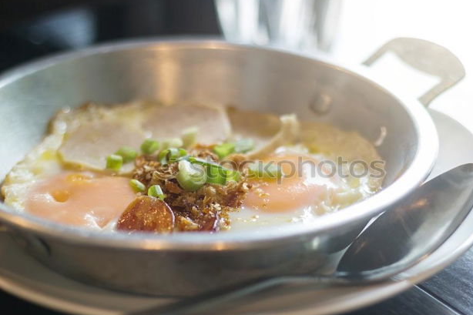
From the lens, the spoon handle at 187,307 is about 0.252 m away.
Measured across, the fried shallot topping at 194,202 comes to 0.042 m.
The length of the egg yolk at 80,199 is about 0.043 m.
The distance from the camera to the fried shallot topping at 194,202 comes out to 0.317 m.
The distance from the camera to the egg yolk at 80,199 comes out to 0.323 m.
